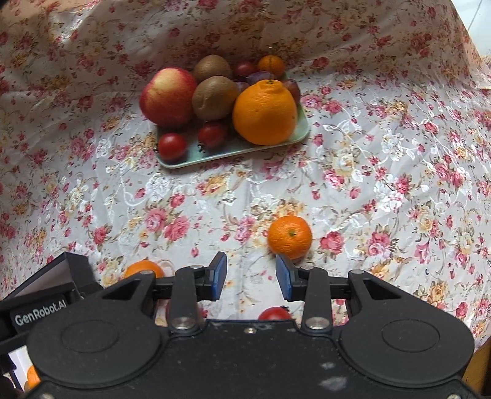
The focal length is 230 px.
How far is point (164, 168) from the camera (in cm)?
25.5
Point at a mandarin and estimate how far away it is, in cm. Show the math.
Pixel: (290, 241)
Edges: (269, 228), (311, 245)
Size in pixels = √((311 - 269)² + (245 - 228)²) = 45 px
Actual size ≈ 4.0 cm
Depth = focal length × actual size / size in pixels = 230 × 4.0 / 45 = 20.4 cm
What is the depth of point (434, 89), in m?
0.280
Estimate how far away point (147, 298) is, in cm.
7.1
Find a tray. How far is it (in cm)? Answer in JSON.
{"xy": [196, 160], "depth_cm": 24.1}
